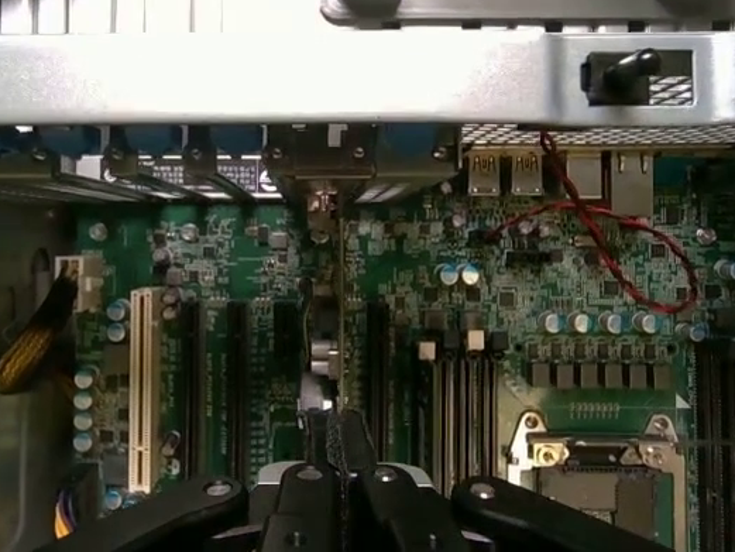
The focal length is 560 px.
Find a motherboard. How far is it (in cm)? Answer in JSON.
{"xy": [497, 353], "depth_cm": 23.0}
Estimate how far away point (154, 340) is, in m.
0.241
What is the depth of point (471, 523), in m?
0.093
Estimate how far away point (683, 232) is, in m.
0.244
